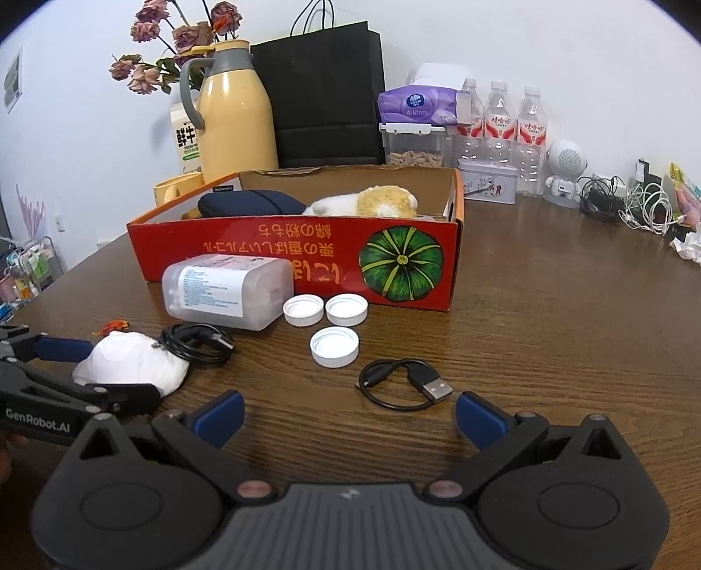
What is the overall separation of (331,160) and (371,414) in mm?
521

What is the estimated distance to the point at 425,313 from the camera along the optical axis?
0.785 feet

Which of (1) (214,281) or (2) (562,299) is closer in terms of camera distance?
(1) (214,281)

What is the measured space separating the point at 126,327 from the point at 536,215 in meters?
0.564

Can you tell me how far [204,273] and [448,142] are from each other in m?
0.473

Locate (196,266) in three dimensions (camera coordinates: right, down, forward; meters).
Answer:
(-0.111, -0.035, 0.213)

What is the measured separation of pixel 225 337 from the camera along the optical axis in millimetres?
207

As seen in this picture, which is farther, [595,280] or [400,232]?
[595,280]

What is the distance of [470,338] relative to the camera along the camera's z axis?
0.699ft

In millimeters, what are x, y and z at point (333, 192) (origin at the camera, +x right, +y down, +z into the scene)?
(-26, -174, 436)

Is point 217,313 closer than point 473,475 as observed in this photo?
No

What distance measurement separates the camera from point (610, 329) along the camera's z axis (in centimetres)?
20.7

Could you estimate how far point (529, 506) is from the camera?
4.6 cm

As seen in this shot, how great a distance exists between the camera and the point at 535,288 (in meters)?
0.262

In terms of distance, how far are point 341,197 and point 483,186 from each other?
0.959 ft

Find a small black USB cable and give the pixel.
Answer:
(403, 384)

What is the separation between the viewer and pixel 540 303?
24.2cm

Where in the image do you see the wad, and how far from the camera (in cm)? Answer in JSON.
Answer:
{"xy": [132, 362], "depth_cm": 18.3}

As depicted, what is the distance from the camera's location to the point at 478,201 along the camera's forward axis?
497 mm
